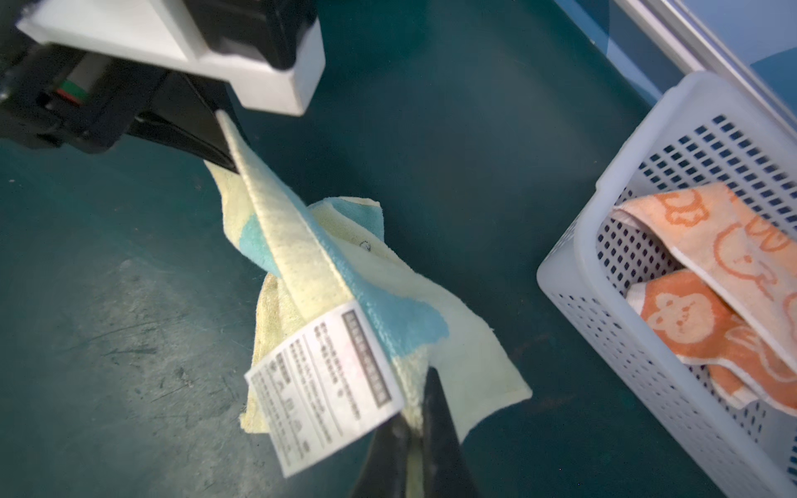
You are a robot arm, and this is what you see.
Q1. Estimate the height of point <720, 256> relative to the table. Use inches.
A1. 2.5 in

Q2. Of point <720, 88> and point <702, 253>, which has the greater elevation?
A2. point <720, 88>

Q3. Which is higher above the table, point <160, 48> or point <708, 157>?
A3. point <160, 48>

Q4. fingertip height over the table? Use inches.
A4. 5.6 in

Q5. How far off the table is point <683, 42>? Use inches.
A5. 2.8 in

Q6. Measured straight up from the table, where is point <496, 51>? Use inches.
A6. 0.0 in

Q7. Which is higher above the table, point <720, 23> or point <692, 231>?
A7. point <720, 23>

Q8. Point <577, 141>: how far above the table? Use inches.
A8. 0.0 in

